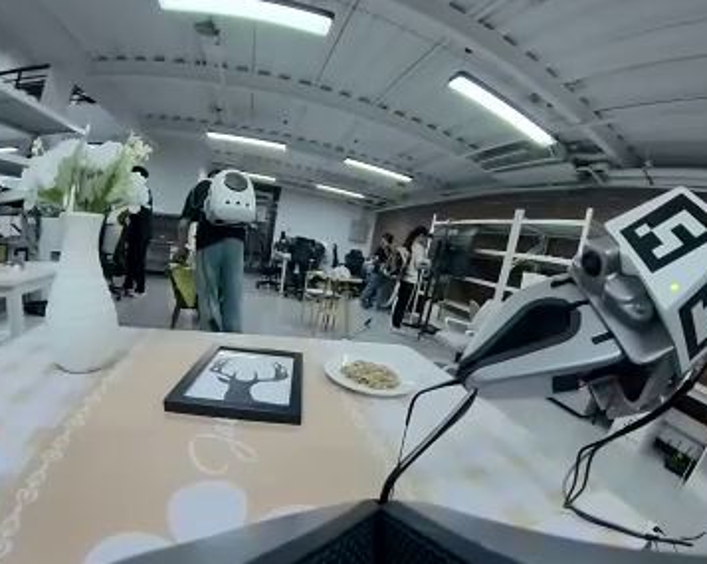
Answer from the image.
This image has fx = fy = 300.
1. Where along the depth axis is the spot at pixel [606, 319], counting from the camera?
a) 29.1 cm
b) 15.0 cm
b
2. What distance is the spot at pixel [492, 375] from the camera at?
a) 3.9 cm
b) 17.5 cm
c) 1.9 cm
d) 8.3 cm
b
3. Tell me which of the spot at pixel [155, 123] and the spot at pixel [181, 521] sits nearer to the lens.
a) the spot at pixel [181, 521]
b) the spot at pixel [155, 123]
a
